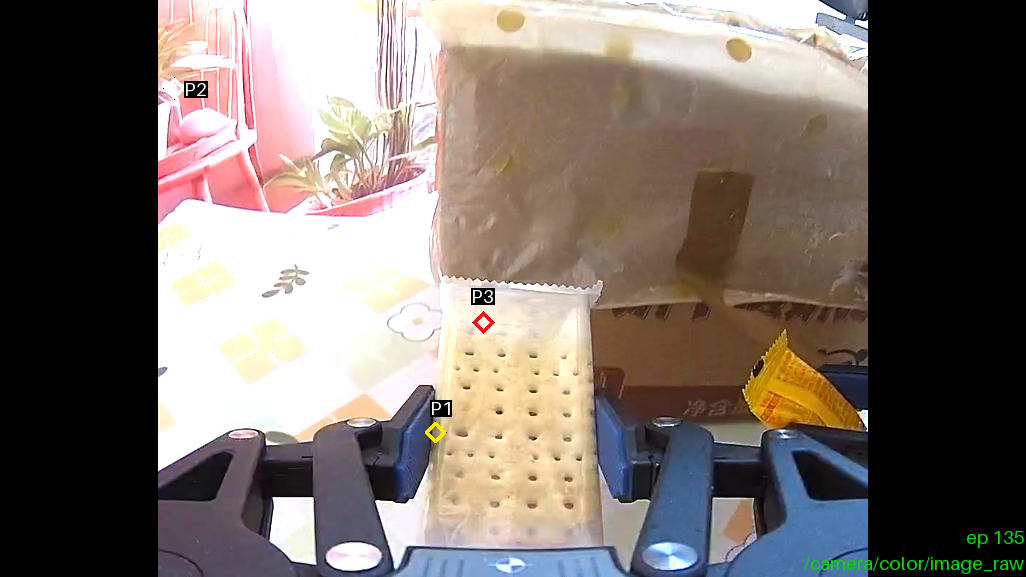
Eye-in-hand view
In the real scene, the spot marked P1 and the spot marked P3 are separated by 38 millimetres, point to point.
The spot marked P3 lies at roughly 162 millimetres from the camera.
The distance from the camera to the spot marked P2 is 637 millimetres.
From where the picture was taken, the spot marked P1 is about 138 millimetres away.
